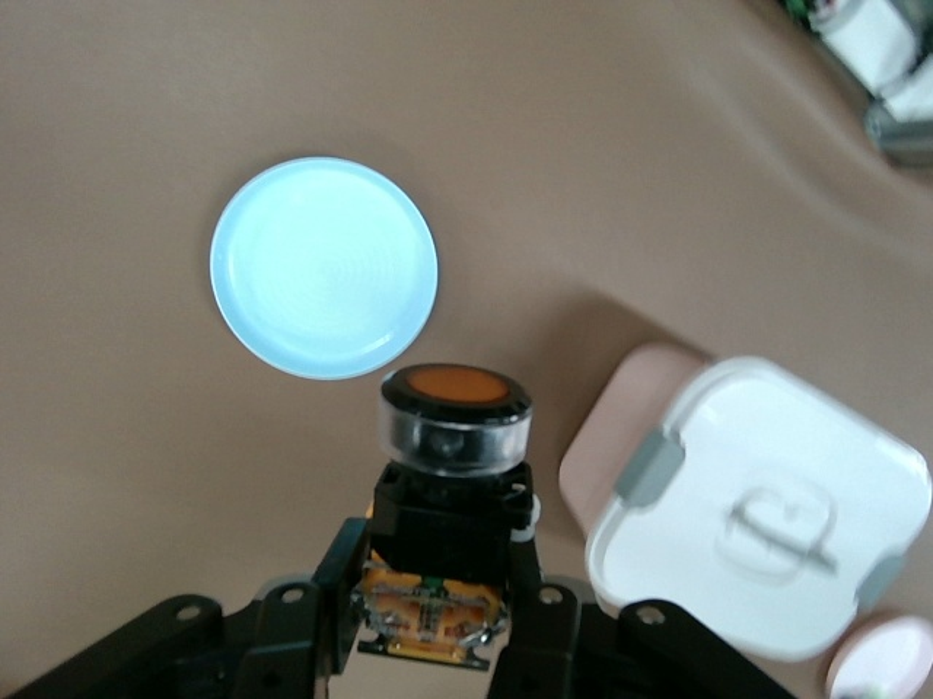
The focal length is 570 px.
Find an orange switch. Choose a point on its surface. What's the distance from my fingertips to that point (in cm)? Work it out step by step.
Where the fingertips would meet: pixel (435, 569), depth ≈ 16.4 cm
Orange switch: pixel (454, 423), depth ≈ 11.8 cm
Forward = object depth - fingertip depth = 11.8 - 16.4 = -4.6 cm
Right of the fingertips ≈ 0.7 cm
Down from the fingertips ≈ -4.8 cm
Straight-line distance = √(forward² + right² + down²) = √((-4.6)² + 0.7² + (-4.8)²) = 6.7 cm
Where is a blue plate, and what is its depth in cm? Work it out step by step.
Position in the image: (324, 265)
Edges: (210, 268), (438, 268)
Apparent size = 438 - 210 = 228 px
Physical size ≈ 18.6 cm
Depth = focal length × physical size / apparent size = 570 × 18.6 / 228 = 46.5 cm
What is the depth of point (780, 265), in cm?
60.0
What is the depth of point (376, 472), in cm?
56.0
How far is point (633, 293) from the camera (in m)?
0.57
